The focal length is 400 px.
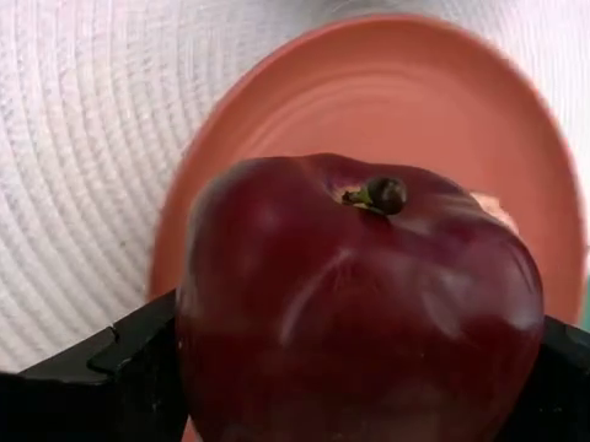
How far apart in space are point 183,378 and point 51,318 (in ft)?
0.241

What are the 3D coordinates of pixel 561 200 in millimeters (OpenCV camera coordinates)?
(124, -9, 187)

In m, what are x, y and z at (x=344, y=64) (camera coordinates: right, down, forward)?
(0.018, -0.058, 0.148)

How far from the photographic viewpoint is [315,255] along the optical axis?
62 millimetres

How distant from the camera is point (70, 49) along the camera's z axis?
4.79 inches

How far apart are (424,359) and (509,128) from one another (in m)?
0.152

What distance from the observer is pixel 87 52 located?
12.4 centimetres

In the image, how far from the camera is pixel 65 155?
123 millimetres

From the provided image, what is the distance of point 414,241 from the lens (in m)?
0.065

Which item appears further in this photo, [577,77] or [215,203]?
[577,77]

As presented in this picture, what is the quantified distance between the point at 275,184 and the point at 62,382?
0.147 ft

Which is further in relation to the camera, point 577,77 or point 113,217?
point 577,77

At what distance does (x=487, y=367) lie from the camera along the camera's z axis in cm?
6.4

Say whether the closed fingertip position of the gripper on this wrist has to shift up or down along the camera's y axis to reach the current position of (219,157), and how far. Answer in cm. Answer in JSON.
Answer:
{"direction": "up", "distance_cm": 4.2}

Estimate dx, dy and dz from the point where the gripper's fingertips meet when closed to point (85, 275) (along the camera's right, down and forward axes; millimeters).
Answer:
(-76, -2, 18)

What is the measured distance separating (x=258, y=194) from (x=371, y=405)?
40 millimetres

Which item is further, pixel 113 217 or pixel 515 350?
pixel 113 217

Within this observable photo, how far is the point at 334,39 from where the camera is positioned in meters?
0.140

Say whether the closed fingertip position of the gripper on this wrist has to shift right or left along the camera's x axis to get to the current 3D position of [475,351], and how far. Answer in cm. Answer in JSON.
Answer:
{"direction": "right", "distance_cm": 2.1}

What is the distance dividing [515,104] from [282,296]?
0.162 metres

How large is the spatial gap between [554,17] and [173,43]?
0.222 m

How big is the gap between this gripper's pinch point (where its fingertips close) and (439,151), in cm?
9.9

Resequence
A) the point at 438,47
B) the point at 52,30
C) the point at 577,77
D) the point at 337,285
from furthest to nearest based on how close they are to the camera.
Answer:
the point at 577,77 > the point at 438,47 > the point at 52,30 > the point at 337,285

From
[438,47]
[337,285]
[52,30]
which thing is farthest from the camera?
[438,47]

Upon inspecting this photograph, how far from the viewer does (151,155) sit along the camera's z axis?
5.28 inches

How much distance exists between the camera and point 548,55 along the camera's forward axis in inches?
9.10

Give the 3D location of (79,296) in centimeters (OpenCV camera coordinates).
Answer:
(-7.1, 2.5, 12.8)
